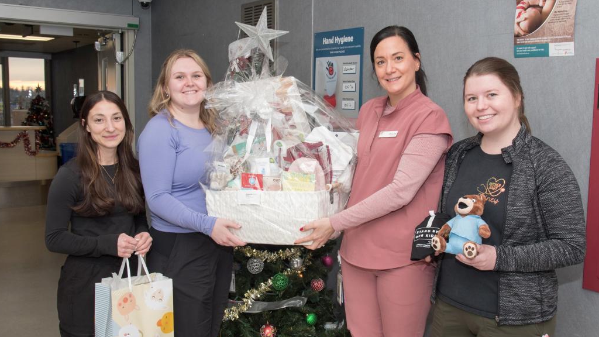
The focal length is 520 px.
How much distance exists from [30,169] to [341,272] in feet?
24.2

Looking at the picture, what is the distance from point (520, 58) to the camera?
211cm

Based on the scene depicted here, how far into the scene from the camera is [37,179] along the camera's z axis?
8109mm

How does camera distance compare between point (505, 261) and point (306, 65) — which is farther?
point (306, 65)

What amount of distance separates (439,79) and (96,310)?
1793 millimetres

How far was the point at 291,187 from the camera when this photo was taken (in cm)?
175

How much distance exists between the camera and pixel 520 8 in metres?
2.07

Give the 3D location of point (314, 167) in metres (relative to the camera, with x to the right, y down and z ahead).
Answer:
(0.05, 0.00, 1.77)

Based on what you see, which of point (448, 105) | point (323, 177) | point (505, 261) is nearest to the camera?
point (505, 261)

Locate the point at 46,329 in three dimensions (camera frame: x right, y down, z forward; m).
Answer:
(-1.77, 1.13, 3.62)

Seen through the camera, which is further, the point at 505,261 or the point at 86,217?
the point at 86,217

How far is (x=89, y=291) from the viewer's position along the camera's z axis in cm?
190

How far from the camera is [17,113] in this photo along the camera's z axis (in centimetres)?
1185

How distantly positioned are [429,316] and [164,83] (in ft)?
5.46

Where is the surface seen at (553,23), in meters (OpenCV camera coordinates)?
(0.97, -0.55, 1.96)

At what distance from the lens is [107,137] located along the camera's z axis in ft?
6.37

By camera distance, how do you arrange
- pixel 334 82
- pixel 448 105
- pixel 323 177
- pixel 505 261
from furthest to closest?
pixel 334 82 → pixel 448 105 → pixel 323 177 → pixel 505 261

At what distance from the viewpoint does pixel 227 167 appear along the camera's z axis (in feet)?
5.98

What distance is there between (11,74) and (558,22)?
1274 cm

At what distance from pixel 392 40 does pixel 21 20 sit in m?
4.09

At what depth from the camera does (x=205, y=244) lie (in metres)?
1.98

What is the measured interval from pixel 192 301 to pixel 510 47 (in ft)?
5.39
